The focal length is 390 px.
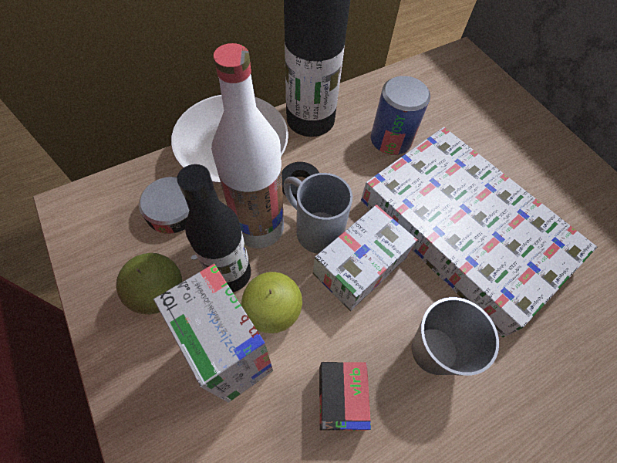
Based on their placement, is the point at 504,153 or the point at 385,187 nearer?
the point at 385,187

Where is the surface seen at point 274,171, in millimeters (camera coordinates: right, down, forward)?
(-39, -68, 439)

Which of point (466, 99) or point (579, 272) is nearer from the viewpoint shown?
point (579, 272)

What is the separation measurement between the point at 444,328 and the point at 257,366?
25.5 cm

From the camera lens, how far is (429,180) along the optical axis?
0.581 metres

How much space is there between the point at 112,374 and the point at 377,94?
2.072 ft

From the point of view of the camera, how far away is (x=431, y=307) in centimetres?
45.0

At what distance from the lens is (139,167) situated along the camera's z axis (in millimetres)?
640

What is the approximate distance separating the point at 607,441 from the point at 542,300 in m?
0.179

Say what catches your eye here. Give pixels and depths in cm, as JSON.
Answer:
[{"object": "box", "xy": [214, 334], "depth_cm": 35.4}, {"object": "bottle", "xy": [214, 228], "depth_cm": 40.3}, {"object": "can", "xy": [399, 114], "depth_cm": 58.4}, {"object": "cup", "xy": [455, 339], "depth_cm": 51.1}]

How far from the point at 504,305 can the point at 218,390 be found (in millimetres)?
361

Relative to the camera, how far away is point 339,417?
43.5cm

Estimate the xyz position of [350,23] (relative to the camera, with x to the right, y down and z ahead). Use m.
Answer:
(0.105, -0.517, 0.965)

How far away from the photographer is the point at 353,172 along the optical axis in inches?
25.58

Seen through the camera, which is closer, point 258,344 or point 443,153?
point 258,344

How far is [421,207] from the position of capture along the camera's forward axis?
0.558 meters

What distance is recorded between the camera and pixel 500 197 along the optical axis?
57.1 cm

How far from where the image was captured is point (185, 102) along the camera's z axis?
90.9cm
